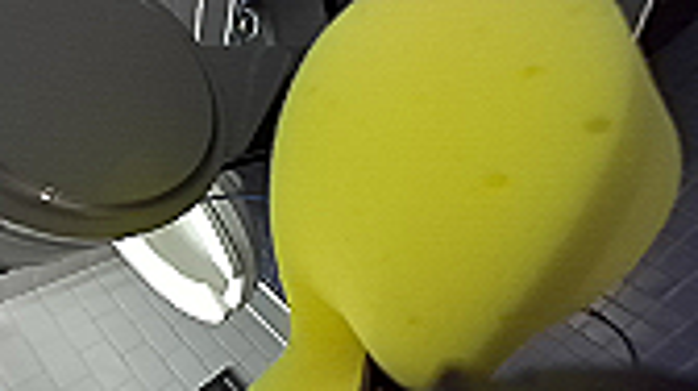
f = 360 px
Q1. whats closer to the camera the spot at column 234, row 334 or the spot at column 683, row 122
Return JSON.
A1. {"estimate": "spot at column 683, row 122"}

Q2. How far into the scene is the spot at column 114, row 301, counting from the camera (metres)? Return JSON.
A2. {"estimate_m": 1.215}

Q3. Give me the depth of the spot at column 205, row 180. Measure in metres. Return JSON.
A3. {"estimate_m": 0.192}

